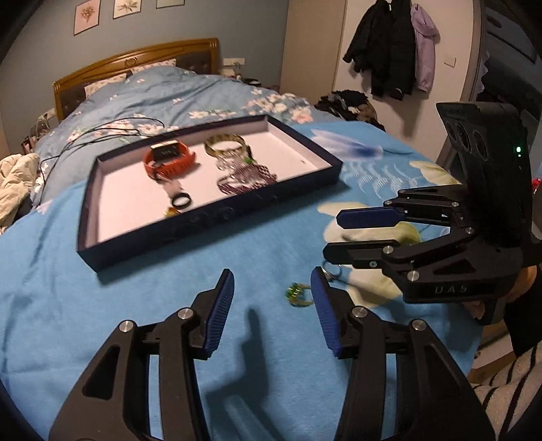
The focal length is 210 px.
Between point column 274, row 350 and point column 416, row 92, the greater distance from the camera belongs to point column 416, row 92.
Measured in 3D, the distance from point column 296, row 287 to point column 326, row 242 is 5.8 cm.
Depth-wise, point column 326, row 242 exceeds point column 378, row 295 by 3.9 cm.
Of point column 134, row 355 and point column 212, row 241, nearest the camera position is point column 134, row 355.
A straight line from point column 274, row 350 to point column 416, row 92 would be 168.8 cm long.
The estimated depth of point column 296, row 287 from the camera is 15.1 cm.
